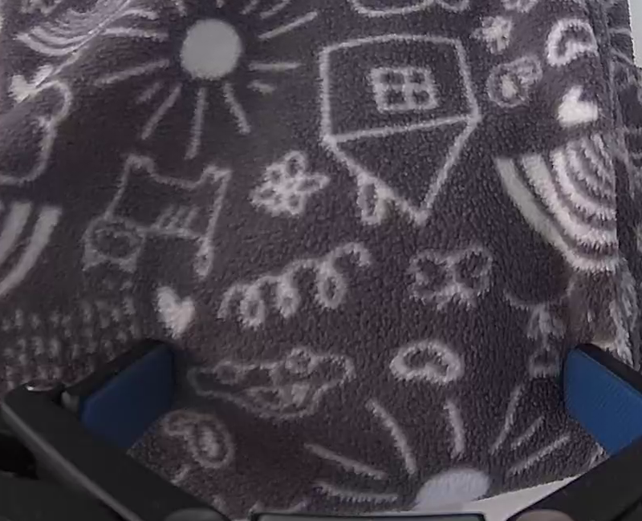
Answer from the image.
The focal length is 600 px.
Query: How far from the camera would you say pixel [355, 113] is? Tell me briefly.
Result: Its depth is about 129 mm.
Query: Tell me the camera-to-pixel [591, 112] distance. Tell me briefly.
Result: 119 mm, roughly.
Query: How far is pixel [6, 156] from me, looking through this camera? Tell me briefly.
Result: Close to 113 mm.
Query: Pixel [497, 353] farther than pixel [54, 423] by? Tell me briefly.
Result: Roughly 46 mm.
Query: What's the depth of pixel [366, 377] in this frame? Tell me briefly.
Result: That's 127 mm.
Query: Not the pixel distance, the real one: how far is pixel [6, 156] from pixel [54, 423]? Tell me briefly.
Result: It comes to 63 mm.
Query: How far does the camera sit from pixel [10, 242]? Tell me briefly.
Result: Maybe 117 mm.
